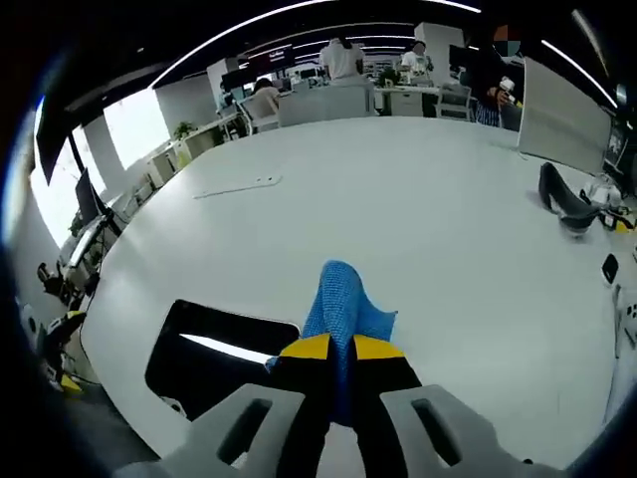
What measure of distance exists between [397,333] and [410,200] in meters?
0.234

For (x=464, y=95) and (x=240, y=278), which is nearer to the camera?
(x=240, y=278)

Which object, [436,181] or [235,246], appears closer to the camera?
[235,246]

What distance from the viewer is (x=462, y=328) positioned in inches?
7.00

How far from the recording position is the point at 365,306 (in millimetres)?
121

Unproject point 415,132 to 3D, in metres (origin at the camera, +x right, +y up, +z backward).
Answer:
(0.300, 0.378, -0.611)

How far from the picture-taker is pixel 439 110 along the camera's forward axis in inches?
80.78

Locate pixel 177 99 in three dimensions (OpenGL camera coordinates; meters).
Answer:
(-3.669, 3.471, -3.156)

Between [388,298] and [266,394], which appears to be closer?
[266,394]

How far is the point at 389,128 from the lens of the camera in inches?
26.26

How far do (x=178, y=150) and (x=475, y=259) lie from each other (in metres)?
4.577

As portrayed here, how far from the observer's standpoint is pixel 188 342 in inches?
8.12

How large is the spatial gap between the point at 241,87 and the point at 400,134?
375.9 centimetres

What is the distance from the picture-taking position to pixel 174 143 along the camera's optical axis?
2.952m

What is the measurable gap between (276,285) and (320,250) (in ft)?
0.258

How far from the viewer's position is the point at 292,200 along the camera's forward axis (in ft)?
1.319

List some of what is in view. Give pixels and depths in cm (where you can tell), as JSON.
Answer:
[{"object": "cloth", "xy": [340, 304], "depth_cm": 11.4}, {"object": "mirror", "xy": [219, 347]}]

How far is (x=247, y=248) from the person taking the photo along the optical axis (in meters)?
0.323
